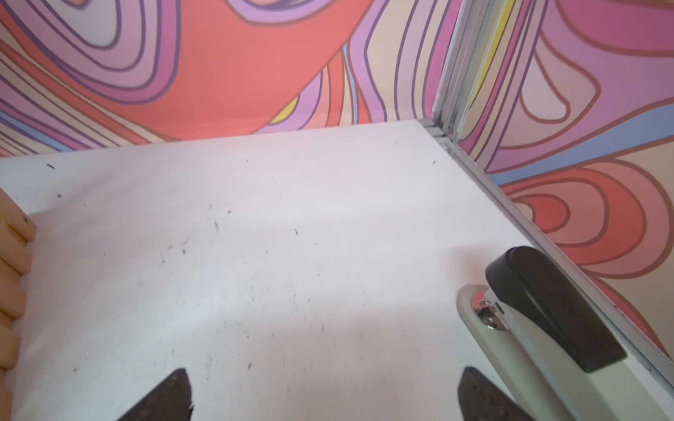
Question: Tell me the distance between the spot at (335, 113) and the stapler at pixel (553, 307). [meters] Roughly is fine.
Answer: 0.36 meters

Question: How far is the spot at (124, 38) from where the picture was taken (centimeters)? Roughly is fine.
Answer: 32 centimeters

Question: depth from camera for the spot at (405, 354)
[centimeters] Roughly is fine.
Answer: 18 centimeters

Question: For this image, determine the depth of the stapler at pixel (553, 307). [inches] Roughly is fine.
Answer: 6 inches

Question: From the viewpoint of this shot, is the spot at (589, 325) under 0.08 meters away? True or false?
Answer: False

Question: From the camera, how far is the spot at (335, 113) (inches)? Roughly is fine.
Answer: 17 inches

